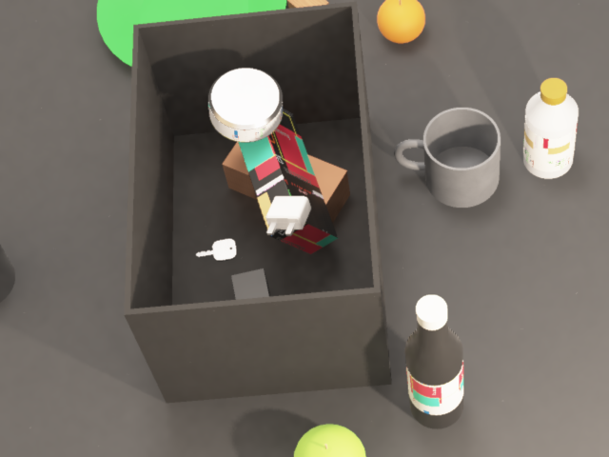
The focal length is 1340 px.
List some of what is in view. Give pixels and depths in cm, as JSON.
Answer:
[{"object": "mug", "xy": [460, 149], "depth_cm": 167.1}, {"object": "plug", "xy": [287, 214], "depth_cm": 146.6}]

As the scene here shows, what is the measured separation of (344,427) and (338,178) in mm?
320

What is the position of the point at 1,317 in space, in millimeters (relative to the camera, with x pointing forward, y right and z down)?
(1621, -367, 108)

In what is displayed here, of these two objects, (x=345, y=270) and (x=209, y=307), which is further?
(x=345, y=270)

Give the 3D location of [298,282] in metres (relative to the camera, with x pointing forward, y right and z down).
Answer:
(1.599, -0.007, 0.064)

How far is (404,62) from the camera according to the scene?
5.763 ft

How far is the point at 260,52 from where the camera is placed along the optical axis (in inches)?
62.76

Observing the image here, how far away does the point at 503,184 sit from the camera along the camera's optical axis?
164.3cm

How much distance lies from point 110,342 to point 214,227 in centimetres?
19.2

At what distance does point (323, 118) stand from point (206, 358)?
1.342 ft

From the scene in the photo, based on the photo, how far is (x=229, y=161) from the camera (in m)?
1.636

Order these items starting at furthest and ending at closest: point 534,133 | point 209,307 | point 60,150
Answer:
point 60,150 > point 534,133 > point 209,307

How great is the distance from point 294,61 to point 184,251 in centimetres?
26.8

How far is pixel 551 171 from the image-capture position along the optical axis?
5.340 ft

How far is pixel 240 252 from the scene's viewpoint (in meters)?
1.629

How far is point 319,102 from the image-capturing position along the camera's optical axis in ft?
5.520

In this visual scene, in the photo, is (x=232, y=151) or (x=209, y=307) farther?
(x=232, y=151)

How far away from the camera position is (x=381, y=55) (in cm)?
176.7
